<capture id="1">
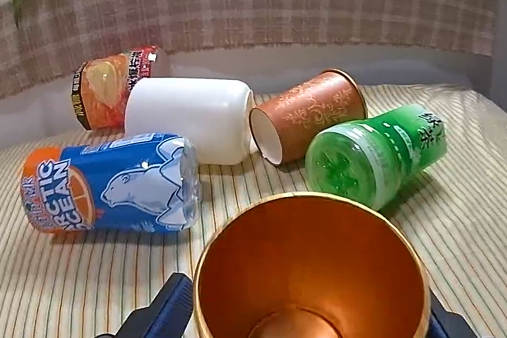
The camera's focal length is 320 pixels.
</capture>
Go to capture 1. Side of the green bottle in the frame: right.
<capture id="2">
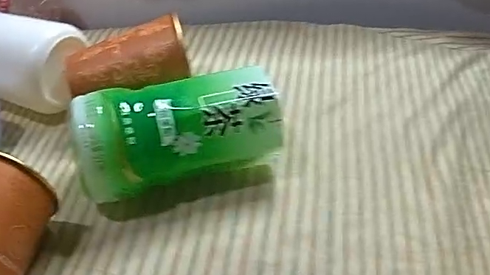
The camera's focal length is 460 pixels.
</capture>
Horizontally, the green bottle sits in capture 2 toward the left.
